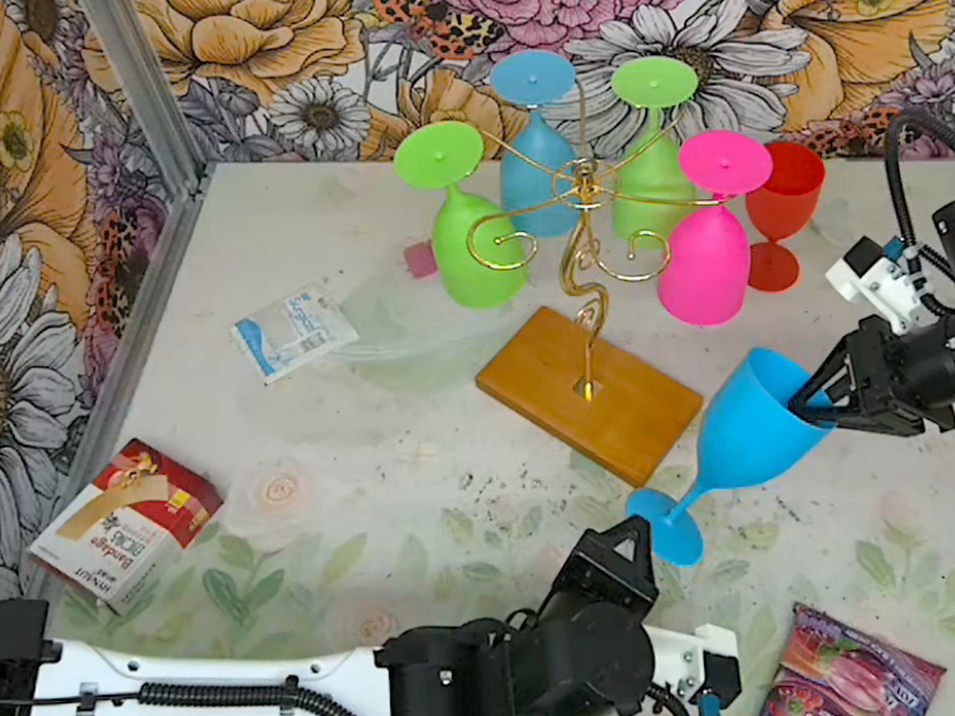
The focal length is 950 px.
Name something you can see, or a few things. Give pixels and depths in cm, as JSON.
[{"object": "red wine glass", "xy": [786, 205], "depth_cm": 104.2}]
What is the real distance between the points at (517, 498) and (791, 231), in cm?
41.8
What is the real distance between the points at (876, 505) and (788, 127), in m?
0.52
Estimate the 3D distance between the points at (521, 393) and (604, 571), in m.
0.38
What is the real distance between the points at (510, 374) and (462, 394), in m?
0.06
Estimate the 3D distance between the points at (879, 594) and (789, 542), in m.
0.09
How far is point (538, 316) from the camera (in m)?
1.07
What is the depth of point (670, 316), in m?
0.87
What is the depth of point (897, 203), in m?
0.72
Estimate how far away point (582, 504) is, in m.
0.94
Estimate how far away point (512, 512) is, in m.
0.94
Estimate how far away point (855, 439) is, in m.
1.00
